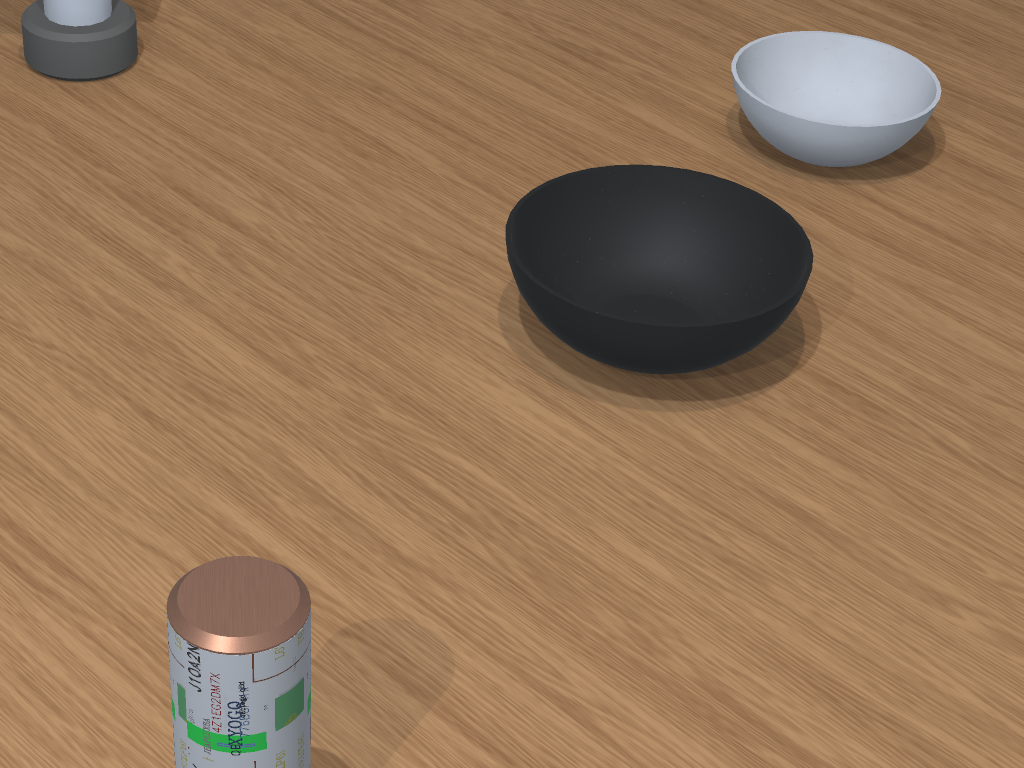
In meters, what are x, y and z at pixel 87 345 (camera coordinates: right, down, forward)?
(-0.234, -0.021, 1.082)

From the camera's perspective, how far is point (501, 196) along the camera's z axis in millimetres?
1242

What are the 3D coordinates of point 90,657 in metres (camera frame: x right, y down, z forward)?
(-0.190, 0.123, 0.885)

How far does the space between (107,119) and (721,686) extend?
621 mm

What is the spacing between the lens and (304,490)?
0.991 meters

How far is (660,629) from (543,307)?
0.210 m

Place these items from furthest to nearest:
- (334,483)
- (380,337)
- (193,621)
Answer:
(380,337) > (334,483) > (193,621)

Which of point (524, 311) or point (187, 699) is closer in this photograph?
point (187, 699)

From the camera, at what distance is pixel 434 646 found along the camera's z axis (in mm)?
904

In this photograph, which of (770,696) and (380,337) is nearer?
(770,696)

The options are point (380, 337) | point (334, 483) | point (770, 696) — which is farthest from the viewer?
point (380, 337)

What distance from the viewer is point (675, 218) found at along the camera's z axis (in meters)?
1.166

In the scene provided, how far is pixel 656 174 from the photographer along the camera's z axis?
1159 mm

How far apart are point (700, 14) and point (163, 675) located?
0.788m

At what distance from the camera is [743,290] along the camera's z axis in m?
1.138

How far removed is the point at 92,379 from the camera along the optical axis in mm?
1057

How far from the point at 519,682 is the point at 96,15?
0.647 metres

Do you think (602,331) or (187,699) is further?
(602,331)

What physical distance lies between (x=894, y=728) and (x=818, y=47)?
0.612 meters

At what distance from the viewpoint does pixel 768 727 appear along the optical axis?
87.5cm

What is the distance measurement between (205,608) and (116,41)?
701mm

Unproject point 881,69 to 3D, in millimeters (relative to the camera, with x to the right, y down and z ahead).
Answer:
(253, -215, 1344)

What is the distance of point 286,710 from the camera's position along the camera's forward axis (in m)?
0.735
